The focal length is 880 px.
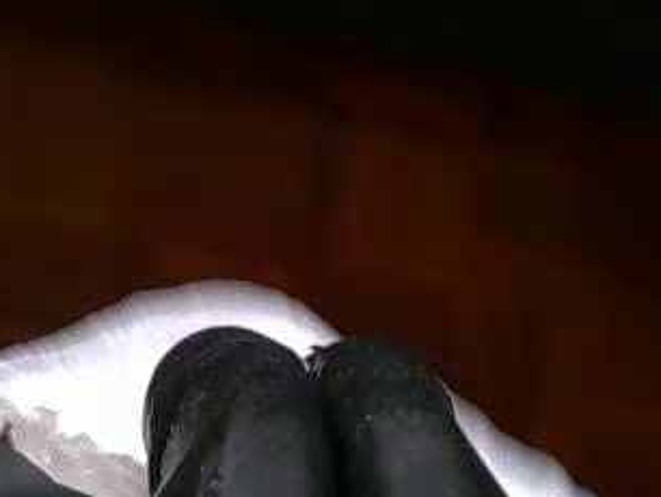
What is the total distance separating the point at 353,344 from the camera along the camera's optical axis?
3.45 inches

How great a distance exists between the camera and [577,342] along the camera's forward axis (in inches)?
32.88

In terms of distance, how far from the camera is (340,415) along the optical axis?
0.244 feet

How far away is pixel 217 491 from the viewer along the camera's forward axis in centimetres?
5.9

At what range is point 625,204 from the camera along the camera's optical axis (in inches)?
33.26

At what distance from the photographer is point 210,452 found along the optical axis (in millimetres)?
63

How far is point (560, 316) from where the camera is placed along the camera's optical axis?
2.734 feet

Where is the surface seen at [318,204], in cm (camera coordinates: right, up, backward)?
(-1.2, 3.7, -77.4)

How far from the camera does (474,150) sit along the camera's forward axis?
2.686ft

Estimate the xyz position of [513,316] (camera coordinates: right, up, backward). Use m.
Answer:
(0.169, -0.066, -0.824)

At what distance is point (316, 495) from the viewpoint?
0.203ft
